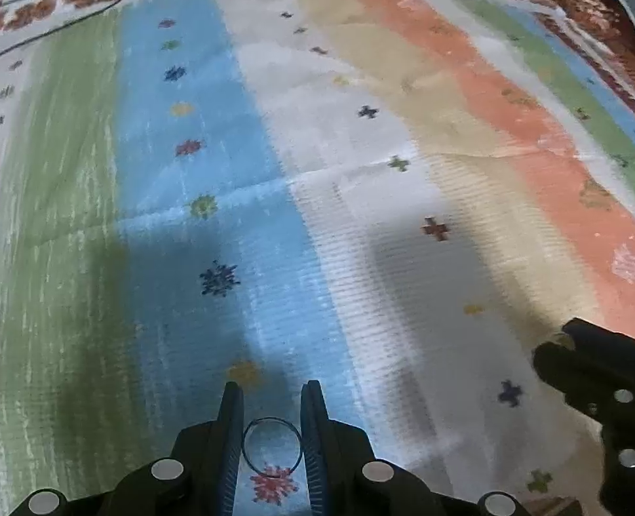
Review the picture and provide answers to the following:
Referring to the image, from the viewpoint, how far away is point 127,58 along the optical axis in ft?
1.144

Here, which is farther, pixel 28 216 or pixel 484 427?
pixel 28 216

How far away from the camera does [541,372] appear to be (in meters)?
0.143

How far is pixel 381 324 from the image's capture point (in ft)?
0.732

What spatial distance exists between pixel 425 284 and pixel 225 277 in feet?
0.393

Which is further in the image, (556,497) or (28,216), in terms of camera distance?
(28,216)

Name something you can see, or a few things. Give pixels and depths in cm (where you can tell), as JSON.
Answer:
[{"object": "multicolour striped cloth", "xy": [199, 160], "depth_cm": 27.6}, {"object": "thin dark ring-shaped bangle", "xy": [272, 447]}]

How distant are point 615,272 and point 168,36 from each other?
0.493 m

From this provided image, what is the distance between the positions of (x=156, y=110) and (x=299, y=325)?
0.221m

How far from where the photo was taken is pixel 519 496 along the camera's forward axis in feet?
0.574

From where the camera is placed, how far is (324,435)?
0.301ft

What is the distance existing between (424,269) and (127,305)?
18.0 cm

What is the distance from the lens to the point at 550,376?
0.138m

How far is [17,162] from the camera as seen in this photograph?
0.262m

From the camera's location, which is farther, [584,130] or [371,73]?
[584,130]

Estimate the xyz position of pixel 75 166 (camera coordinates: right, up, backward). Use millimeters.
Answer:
(-183, 75, -264)

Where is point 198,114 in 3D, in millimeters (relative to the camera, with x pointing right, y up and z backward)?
(-93, 119, -304)

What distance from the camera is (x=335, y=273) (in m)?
0.236
